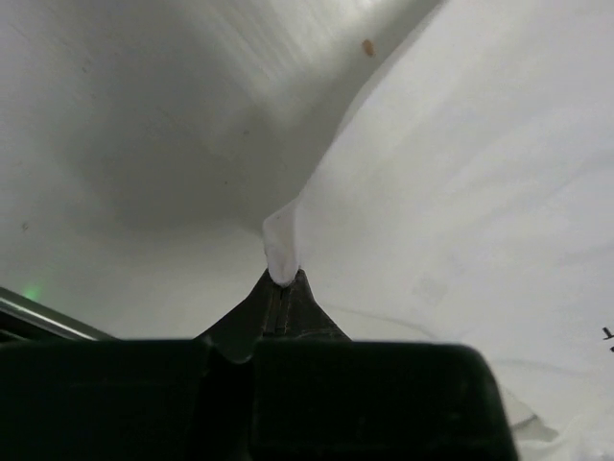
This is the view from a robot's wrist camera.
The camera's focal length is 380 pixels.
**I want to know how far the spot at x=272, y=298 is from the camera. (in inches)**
Around 4 in.

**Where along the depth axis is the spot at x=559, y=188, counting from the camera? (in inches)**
Roughly 7 in.

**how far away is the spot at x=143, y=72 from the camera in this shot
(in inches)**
Close to 5 in.

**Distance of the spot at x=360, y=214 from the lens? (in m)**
The camera is 0.18 m from the spot at x=360, y=214.

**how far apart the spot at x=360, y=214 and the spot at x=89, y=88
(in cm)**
Estimated: 12 cm.

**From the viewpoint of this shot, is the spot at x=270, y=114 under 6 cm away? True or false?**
false

